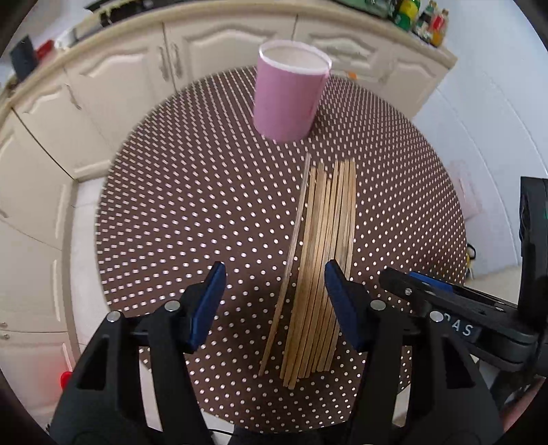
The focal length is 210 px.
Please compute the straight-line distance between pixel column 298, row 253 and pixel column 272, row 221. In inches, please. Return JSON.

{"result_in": 1.6}

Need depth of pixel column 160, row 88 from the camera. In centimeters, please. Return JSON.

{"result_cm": 57.7}

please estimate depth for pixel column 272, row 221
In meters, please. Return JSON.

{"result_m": 0.211}

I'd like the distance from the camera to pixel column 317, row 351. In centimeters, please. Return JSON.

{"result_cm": 16.5}

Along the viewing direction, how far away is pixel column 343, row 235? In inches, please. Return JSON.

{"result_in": 8.4}

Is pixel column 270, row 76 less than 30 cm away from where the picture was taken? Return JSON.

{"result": true}

